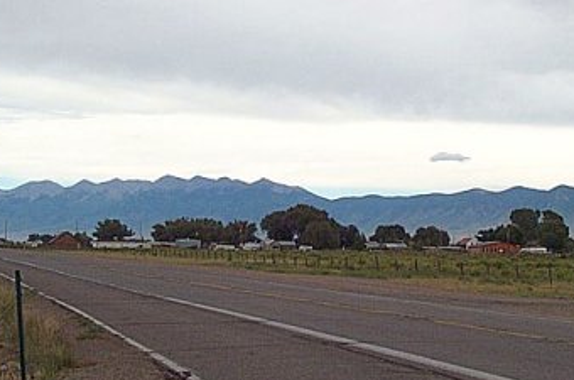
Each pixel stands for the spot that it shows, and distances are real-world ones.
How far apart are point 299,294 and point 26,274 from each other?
27.8m

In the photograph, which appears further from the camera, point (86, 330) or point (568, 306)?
point (568, 306)

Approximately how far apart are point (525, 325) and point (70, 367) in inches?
399

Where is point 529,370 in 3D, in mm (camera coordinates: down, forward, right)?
(2309, 15933, 3096)

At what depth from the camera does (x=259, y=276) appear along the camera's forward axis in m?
59.9

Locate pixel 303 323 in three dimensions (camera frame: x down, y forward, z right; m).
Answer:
(2.72, 25.50, 0.33)

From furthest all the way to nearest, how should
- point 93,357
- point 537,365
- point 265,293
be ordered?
point 265,293 > point 93,357 > point 537,365

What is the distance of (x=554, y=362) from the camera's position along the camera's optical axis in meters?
17.0

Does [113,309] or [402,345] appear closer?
[402,345]

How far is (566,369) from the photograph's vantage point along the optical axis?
16.1 metres

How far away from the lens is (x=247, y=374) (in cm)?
1651

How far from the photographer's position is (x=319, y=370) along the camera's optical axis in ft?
54.2

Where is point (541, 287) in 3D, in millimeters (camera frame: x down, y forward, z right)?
(3862, 49231, 10016)

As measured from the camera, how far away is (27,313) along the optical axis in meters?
29.0

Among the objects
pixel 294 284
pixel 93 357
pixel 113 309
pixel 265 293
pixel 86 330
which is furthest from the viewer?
pixel 294 284

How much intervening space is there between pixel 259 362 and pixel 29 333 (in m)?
6.13

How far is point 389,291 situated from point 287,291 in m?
3.99

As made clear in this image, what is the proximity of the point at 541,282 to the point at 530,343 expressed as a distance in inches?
1418

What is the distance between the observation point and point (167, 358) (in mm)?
19005

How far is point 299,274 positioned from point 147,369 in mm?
46181

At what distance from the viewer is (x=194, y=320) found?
1072 inches

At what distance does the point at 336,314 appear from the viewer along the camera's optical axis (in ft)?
92.5

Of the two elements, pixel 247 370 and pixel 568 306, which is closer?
pixel 247 370
